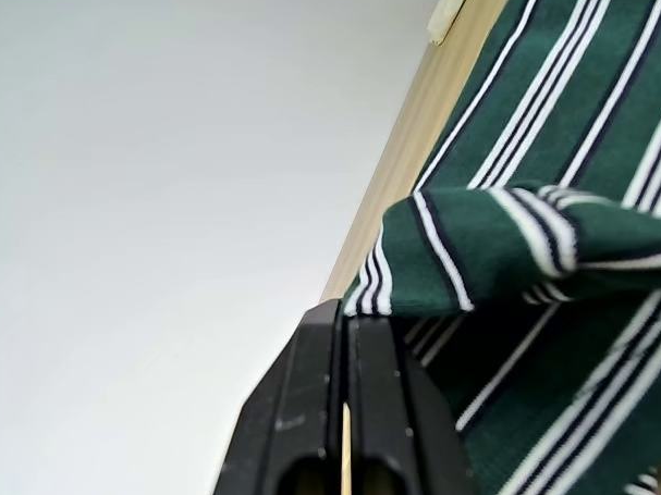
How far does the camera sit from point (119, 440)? 58.3 cm.
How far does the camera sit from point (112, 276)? 58.4 cm.
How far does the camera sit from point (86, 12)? 59.5 cm.
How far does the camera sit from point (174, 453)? 60.0 cm.
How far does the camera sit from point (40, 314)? 56.2 cm.
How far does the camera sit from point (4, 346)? 55.0 cm.
